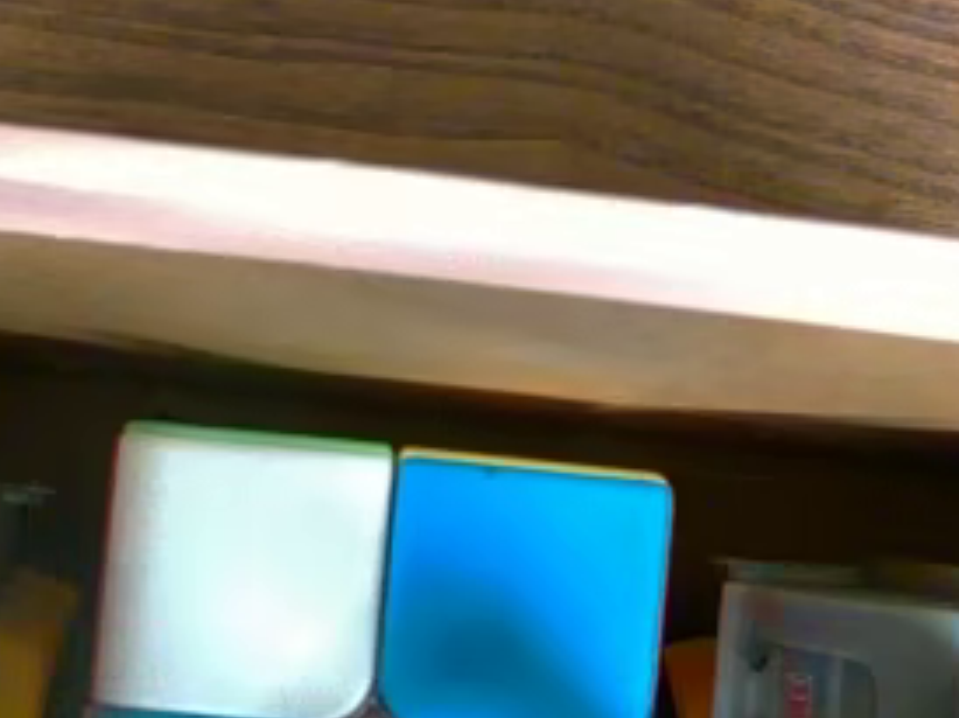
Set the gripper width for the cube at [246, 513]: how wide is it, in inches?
0.9

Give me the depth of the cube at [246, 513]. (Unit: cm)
10.0

